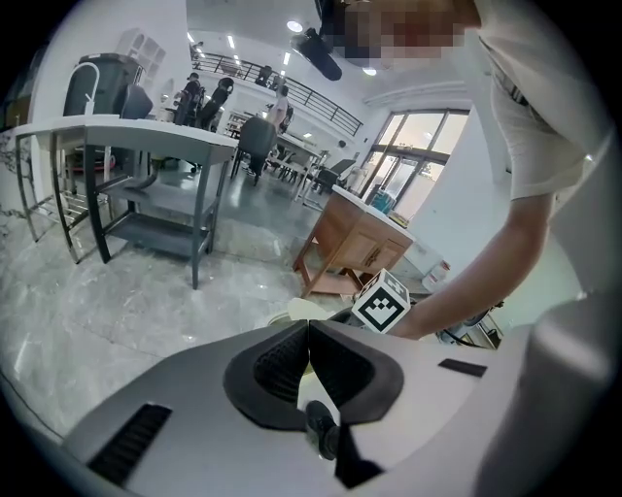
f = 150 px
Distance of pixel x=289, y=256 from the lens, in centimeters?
123.9
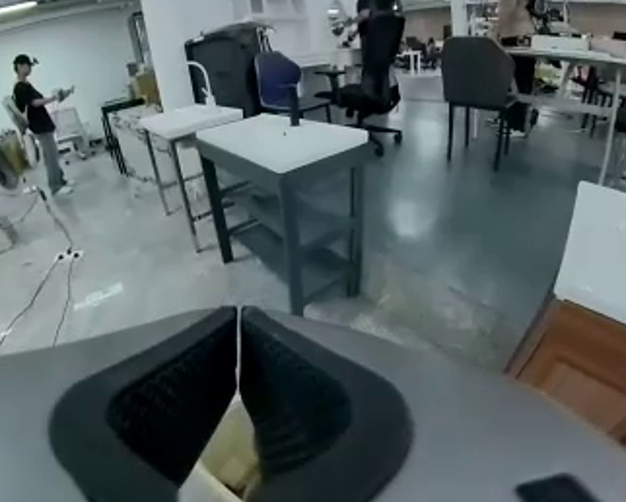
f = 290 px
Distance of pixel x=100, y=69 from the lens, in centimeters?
355.9
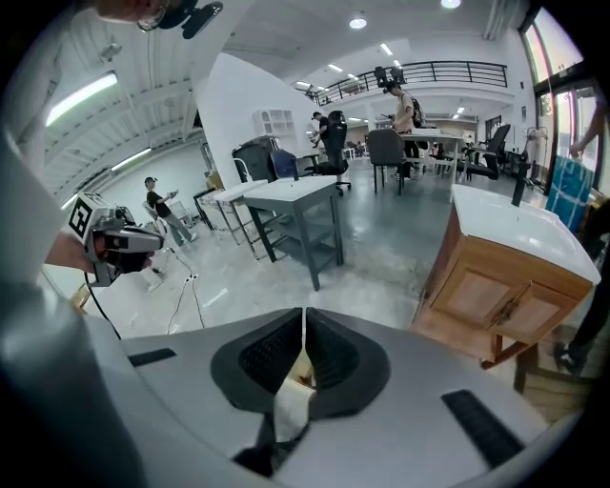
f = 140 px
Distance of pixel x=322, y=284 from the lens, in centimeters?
116.5
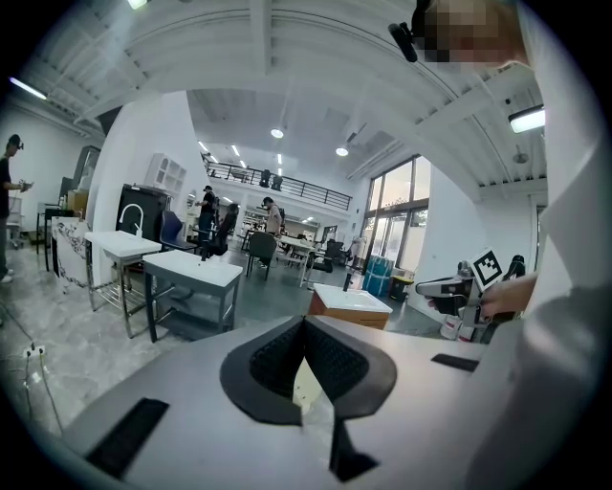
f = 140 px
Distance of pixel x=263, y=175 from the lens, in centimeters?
635.3
